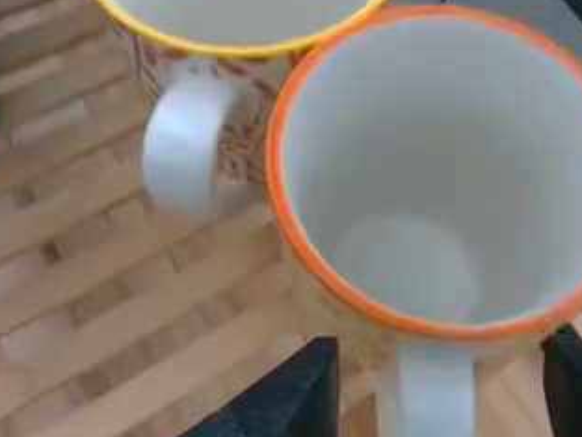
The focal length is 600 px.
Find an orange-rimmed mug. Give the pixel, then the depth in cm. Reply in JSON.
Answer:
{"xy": [441, 177], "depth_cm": 15.7}

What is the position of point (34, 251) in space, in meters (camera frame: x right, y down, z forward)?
(-0.094, 0.013, 0.243)

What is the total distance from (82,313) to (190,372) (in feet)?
0.15

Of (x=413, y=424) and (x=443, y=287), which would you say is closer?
(x=413, y=424)

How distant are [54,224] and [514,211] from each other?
0.17 meters

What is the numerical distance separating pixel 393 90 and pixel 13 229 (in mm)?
167

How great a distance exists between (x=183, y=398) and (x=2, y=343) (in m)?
0.07

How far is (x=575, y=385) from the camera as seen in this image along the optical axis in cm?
8.4

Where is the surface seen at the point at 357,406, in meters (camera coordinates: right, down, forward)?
(0.024, 0.068, 0.215)

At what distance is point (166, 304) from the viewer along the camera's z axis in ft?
0.76

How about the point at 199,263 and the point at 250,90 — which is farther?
the point at 199,263

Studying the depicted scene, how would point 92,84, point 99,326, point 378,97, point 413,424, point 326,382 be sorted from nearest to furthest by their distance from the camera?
point 326,382, point 413,424, point 378,97, point 99,326, point 92,84

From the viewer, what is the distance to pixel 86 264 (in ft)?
0.79

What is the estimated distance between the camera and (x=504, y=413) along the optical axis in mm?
364

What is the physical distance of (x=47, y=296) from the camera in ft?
0.77

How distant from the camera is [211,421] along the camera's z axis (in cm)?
7.5

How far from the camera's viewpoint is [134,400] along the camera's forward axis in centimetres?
21.8

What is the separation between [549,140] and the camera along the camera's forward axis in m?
0.14
